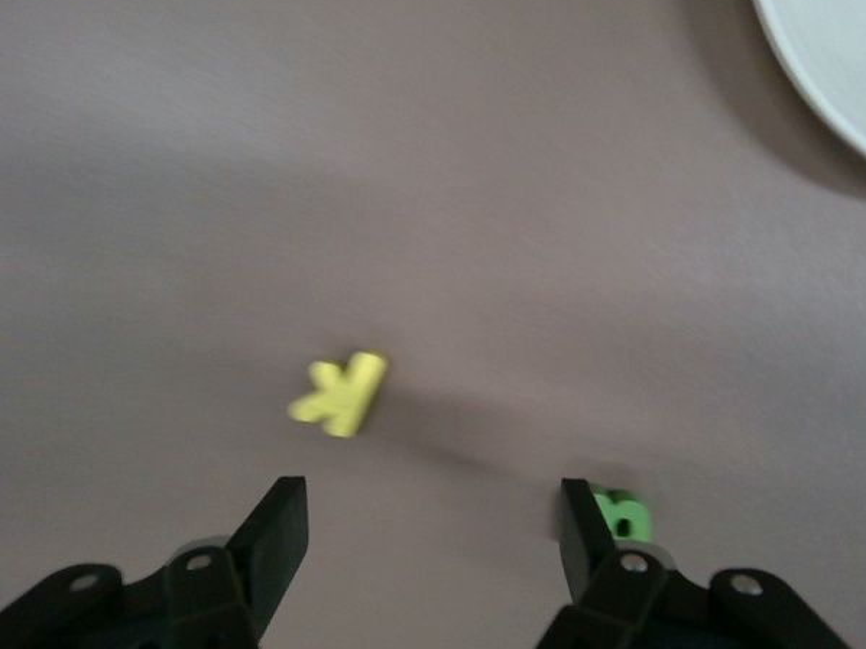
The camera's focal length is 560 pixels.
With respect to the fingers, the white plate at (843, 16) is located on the right.
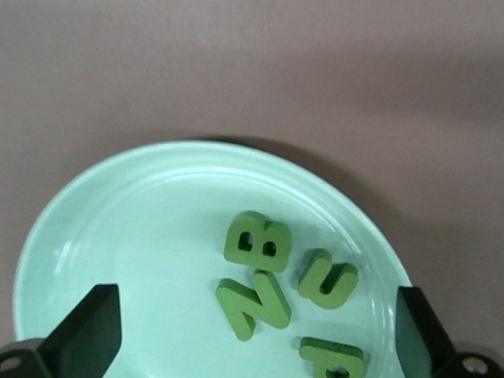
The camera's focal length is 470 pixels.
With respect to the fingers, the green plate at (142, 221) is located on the left.
